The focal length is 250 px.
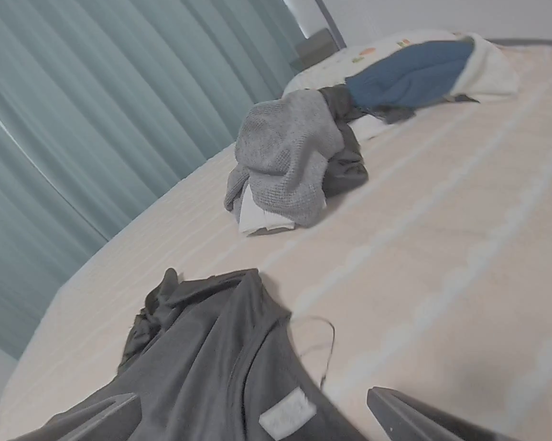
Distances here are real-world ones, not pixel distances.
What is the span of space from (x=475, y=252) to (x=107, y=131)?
154.8cm

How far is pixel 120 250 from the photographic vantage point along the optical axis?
2.418 ft

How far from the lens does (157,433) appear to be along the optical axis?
138 mm

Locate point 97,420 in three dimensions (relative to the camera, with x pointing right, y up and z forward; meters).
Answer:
(-0.053, -0.057, 0.046)

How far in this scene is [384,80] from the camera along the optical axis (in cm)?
38.4

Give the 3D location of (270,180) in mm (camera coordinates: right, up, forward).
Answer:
(-6, 45, 278)

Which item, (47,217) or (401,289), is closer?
(401,289)

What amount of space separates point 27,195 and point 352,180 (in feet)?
5.730

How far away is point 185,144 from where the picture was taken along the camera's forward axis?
134.3 centimetres

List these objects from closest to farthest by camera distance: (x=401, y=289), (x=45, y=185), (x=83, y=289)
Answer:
1. (x=401, y=289)
2. (x=83, y=289)
3. (x=45, y=185)

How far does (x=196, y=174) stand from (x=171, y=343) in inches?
34.63

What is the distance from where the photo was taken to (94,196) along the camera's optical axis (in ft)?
4.033

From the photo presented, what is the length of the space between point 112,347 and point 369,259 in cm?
36.6

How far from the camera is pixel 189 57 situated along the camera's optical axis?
1.209 metres

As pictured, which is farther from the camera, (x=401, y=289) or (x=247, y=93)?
(x=247, y=93)

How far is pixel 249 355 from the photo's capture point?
0.167 m

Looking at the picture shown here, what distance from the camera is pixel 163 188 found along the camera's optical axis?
1366 mm

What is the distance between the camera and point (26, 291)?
1189 millimetres

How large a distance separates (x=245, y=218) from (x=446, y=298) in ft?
0.788

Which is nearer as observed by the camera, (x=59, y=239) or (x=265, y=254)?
(x=265, y=254)

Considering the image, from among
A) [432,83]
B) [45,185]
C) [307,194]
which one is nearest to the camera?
[307,194]

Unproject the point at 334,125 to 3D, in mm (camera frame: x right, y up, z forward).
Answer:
(75, 122, 313)

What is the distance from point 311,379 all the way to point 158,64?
5.044 ft
